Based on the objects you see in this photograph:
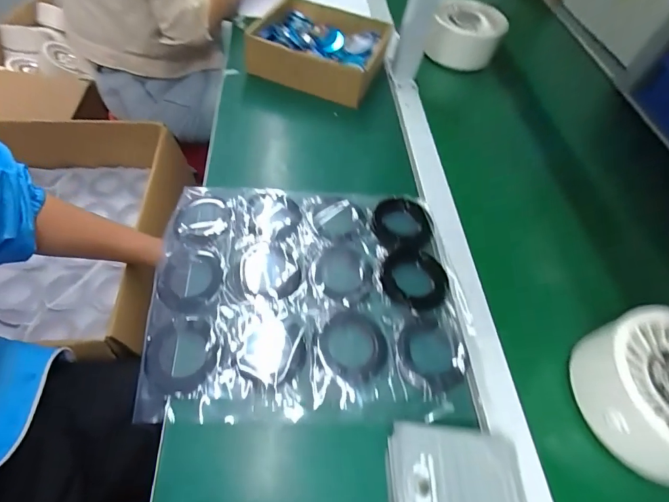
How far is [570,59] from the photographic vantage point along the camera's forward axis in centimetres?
110.4

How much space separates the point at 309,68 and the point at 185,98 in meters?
0.407

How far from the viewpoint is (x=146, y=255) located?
0.515 meters

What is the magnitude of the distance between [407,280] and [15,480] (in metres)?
0.465

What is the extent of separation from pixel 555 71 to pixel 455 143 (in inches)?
18.81

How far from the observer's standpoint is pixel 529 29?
1.124 metres

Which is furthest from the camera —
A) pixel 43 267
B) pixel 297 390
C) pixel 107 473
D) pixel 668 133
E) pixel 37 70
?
pixel 37 70

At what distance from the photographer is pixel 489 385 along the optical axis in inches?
16.29

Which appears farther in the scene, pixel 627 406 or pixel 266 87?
pixel 266 87

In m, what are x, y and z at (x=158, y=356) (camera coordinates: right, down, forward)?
(-0.172, 0.103, 0.368)

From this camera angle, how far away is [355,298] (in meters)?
0.441

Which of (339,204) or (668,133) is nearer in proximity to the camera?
(339,204)

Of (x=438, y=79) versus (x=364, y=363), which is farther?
(x=438, y=79)

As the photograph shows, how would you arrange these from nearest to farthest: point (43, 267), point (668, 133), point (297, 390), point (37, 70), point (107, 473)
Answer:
point (297, 390), point (107, 473), point (43, 267), point (668, 133), point (37, 70)

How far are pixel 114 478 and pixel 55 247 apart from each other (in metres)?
0.286

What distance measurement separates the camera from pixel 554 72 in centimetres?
112.7

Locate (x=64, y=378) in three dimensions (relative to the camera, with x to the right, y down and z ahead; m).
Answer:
(-0.337, 0.159, 0.459)

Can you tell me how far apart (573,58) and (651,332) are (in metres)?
0.967

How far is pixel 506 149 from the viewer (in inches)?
34.40

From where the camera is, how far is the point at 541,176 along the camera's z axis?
2.898ft

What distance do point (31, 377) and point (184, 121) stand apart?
670 millimetres

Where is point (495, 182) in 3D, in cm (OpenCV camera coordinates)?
(35.4, -15.6, 91.3)

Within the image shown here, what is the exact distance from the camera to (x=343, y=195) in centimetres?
52.1
